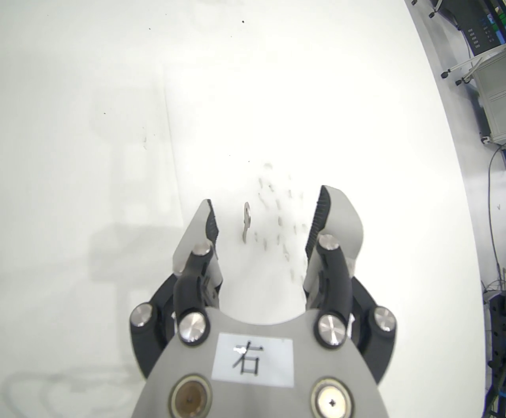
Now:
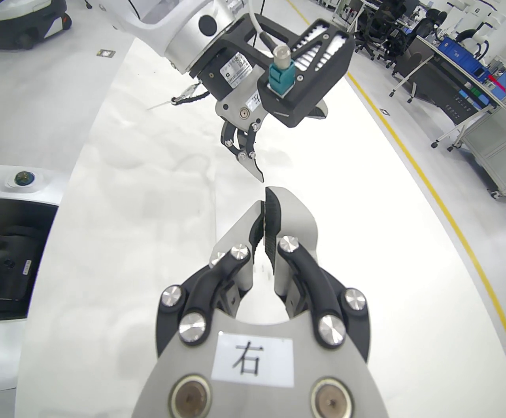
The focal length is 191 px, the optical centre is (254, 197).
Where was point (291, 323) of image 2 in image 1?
on the gripper
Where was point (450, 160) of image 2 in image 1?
[455, 95]
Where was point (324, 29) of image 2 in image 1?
out of view
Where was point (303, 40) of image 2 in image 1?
out of view
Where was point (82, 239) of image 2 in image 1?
out of view
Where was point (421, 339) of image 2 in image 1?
[419, 305]
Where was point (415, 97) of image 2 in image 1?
[438, 12]
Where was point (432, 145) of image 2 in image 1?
[442, 75]
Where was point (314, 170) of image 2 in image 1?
[335, 83]
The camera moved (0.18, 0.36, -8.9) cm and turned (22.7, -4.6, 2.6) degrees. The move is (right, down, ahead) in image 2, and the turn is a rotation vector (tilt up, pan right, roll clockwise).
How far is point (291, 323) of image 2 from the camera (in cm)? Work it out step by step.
In image 1: it moves with the camera, so can't triangulate
Depth: about 6.0 cm
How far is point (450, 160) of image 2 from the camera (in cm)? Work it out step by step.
In image 1: (455, 95)
Lens distortion: too large to triangulate
Depth: about 201.7 cm
